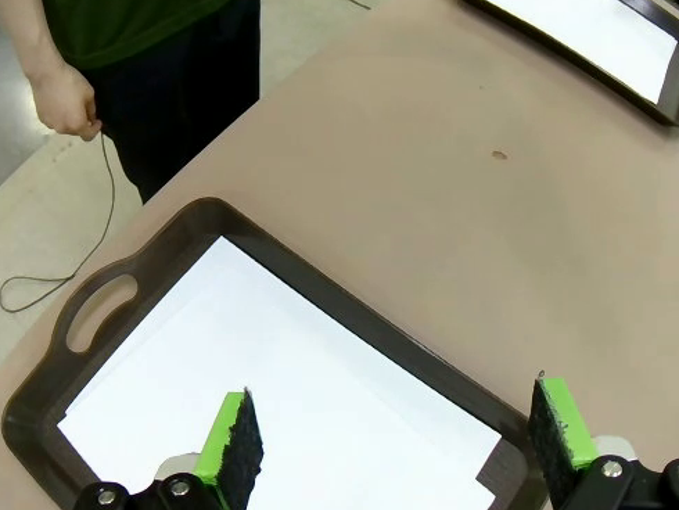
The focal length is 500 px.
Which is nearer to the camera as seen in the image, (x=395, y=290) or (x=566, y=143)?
(x=395, y=290)

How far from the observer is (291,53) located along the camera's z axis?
169.3 centimetres

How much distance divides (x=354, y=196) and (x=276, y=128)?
11.1 centimetres

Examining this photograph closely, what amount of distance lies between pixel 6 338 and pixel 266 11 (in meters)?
1.480

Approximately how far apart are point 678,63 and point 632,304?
44.8 centimetres

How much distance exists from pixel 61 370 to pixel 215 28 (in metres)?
0.468

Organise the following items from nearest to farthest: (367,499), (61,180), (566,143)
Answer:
1. (367,499)
2. (566,143)
3. (61,180)

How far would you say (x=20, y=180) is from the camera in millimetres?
1431

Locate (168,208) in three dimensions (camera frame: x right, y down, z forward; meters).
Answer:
(-0.162, -0.043, 0.454)

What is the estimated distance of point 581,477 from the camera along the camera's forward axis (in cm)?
9.2

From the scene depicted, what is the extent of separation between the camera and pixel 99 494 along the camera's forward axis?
0.296 ft

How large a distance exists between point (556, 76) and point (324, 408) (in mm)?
489

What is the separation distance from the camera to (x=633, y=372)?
421mm

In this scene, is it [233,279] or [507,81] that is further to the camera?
[507,81]

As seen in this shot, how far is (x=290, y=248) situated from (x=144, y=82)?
1.109ft

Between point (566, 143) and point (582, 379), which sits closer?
point (582, 379)

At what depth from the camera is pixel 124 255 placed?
42.8 centimetres

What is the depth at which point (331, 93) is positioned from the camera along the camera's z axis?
525 mm

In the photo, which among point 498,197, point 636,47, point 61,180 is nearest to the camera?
point 498,197

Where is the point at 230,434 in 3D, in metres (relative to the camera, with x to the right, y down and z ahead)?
(-0.027, 0.044, 0.117)

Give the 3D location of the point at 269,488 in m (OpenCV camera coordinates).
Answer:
(-0.055, 0.180, 0.357)

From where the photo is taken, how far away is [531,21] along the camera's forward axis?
1.988 feet

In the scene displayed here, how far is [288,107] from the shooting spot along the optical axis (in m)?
0.513
